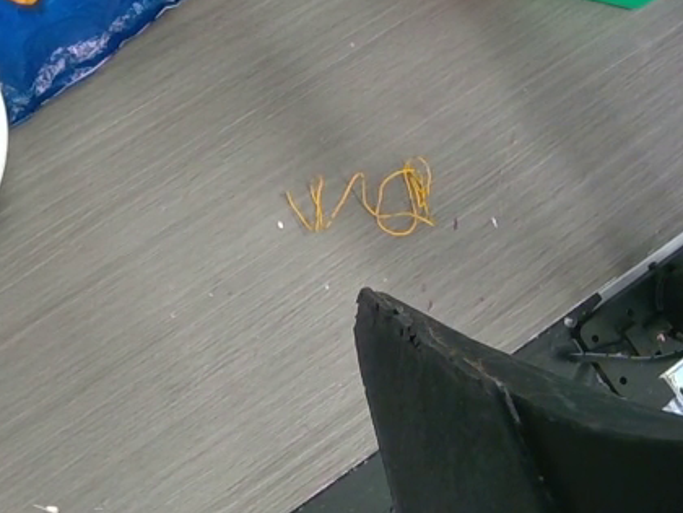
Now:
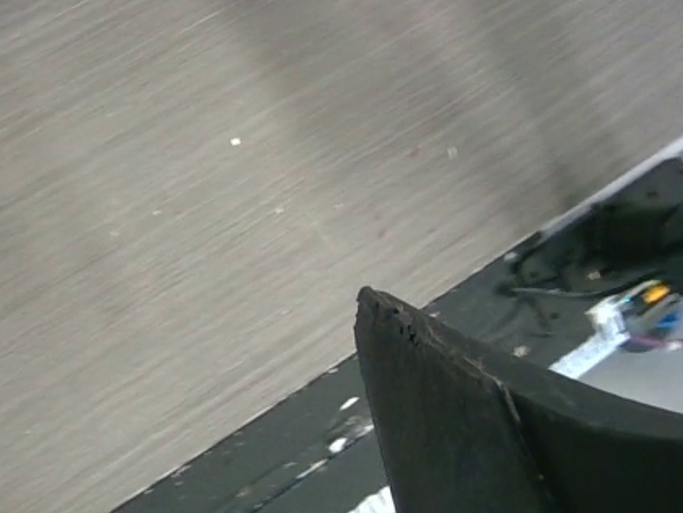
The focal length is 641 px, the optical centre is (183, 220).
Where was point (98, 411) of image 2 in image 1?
[163, 487]
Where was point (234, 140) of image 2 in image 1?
[280, 223]
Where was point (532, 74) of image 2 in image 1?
[569, 141]
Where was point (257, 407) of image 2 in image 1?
[320, 482]
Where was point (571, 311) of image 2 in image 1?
[641, 375]
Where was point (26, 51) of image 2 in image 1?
[87, 156]
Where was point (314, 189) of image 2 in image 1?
[360, 265]
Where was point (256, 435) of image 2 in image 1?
[320, 511]
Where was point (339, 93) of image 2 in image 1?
[376, 173]
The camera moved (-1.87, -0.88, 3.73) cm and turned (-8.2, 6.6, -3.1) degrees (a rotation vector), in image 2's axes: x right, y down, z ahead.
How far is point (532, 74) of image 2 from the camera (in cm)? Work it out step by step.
Same point in image 1: (569, 141)
Lens distortion: small
With the camera's turn undone = (569, 141) rotated by (8.2, -6.6, 3.1) degrees = (488, 72)
Parallax in x = 488 - 532 = -44 px
Pixels from centre = 488 - 183 = 305 px
Depth = (focal length * move right - pixels from centre * move ahead) / parallax = (641 * (-1.87) - 305 * 3.73) / (-44) = (-1198.67 - 1137.65) / (-44) = -2336.32 / (-44) = 53.1 cm
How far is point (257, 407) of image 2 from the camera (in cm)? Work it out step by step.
Same point in image 1: (320, 482)
Lens distortion: small
With the camera's turn undone = (320, 482) rotated by (8.2, -6.6, 3.1) degrees = (229, 381)
Parallax in x = 229 - 257 = -28 px
Pixels from centre = 229 - 183 = 46 px
Depth = (focal length * move right - pixels from centre * move ahead) / parallax = (641 * (-1.87) - 46 * 3.73) / (-28) = (-1198.67 - 171.58) / (-28) = -1370.25 / (-28) = 48.9 cm
